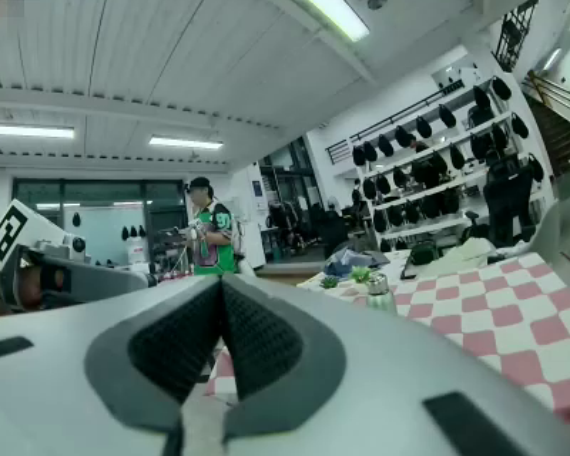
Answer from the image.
How much farther than the tiny bottle at [378, 287] is point [401, 208] from the camera? Reply in plain English.

The gap is 2.06 metres.

Find the distance between point [398, 64] and the tiny bottle at [378, 287]. Reply in plain English.

I'd say 3.46 metres.

Depth difference? point [398, 64] vs. point [398, 289]. Reply in plain English.

Around 1.77 metres deeper.

Which is closer: point [134, 146], point [308, 10]? Reply in plain English.

Pretty sure it's point [308, 10].

Let me know the depth of point [54, 210]. Reply in plain English.

Approximately 2.43 metres.

Could you estimate how far point [260, 97] is from the camera? Reply in plain English.

2.64 metres or so.

